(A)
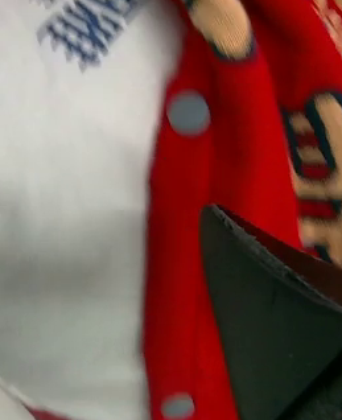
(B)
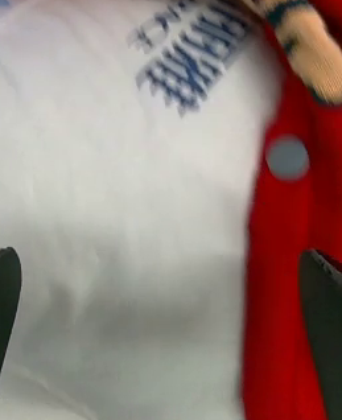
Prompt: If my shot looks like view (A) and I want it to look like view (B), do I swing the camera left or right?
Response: left

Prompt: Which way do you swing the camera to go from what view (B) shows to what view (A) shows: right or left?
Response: right

